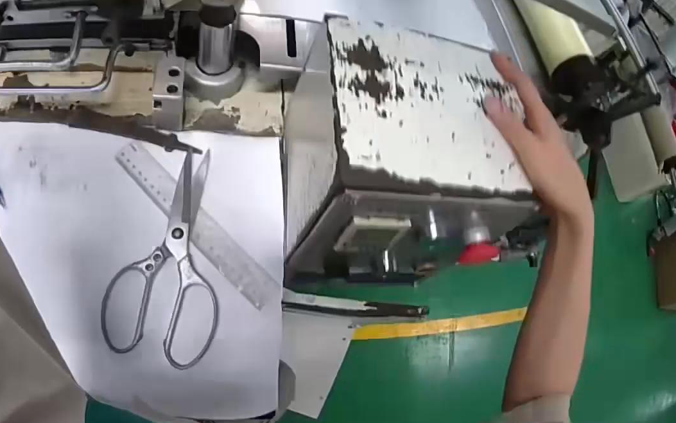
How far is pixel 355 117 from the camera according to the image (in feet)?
0.870

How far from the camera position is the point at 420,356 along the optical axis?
1.404 meters

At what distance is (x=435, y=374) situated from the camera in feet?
4.672

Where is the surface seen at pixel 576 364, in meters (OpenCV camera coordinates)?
(0.221, 0.137, 0.288)

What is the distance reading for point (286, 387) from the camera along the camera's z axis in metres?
0.613

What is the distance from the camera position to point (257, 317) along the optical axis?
0.364 metres

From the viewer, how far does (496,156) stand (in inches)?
11.84

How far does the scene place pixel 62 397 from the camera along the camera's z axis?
0.137m

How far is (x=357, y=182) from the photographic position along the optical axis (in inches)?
9.91

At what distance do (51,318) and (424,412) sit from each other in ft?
4.804

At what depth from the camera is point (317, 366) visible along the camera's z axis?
3.231ft

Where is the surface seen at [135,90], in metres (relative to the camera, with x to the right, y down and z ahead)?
(-0.222, -0.135, 0.386)

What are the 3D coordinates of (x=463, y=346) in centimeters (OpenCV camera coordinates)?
(53.5, 54.7, 150.6)
